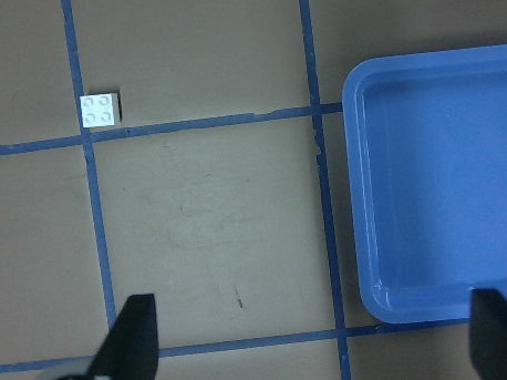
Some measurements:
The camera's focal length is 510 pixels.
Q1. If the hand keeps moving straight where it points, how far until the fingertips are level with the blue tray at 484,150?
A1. The blue tray at 484,150 is 37 cm ahead.

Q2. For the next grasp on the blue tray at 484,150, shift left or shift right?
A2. The blue tray at 484,150? right.

